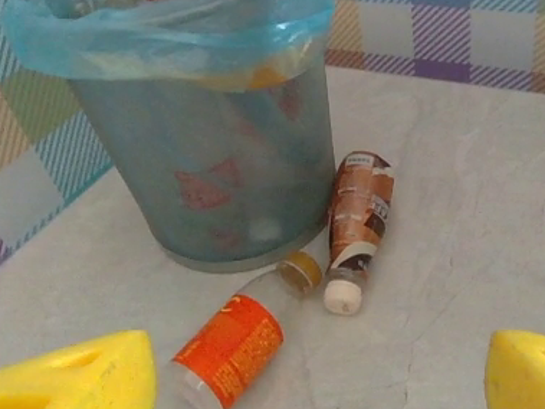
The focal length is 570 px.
Which half of the picture would contain the bottle at (x=363, y=189), left or right, after a flip that keeps the top and bottom edges where they are?
left
Where would the bottle at (x=363, y=189) land, top or bottom, once the image is given a quarter-turn clockwise?
bottom
